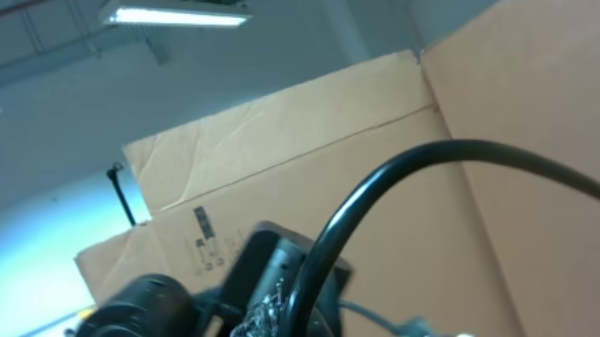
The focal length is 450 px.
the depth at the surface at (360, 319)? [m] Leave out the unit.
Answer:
0.93
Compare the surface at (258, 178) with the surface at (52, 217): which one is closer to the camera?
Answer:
surface at (258, 178)
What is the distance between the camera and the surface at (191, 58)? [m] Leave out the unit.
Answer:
3.82
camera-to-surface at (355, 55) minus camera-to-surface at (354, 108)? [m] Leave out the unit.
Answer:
3.03
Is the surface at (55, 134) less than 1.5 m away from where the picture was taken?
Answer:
no
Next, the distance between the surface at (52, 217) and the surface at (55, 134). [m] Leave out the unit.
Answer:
0.67
